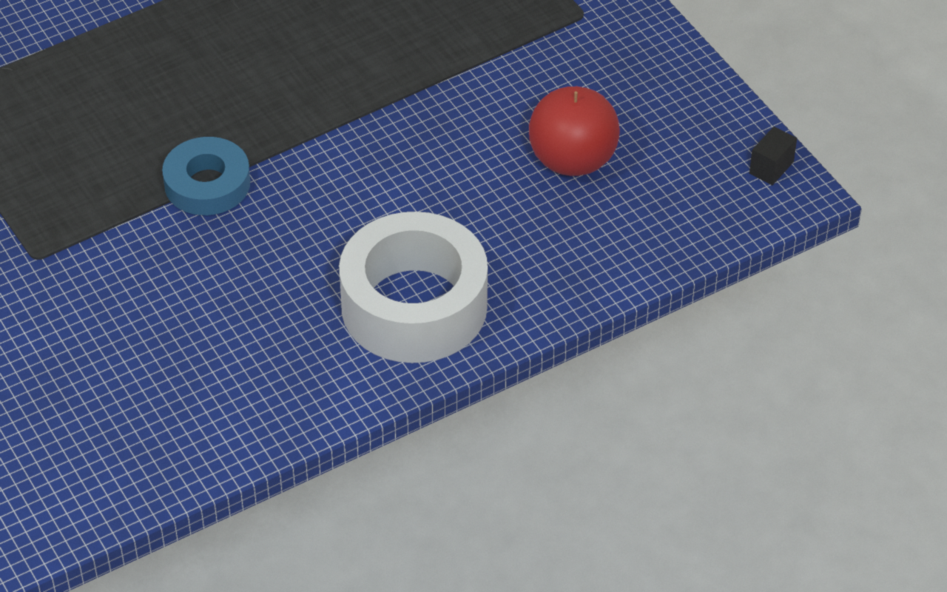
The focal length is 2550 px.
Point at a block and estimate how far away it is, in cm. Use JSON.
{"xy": [772, 155], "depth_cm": 209.9}
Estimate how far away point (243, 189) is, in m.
2.095
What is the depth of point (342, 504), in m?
2.827
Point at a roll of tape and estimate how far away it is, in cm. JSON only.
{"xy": [209, 192], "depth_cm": 208.1}
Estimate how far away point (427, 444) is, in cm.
288.2
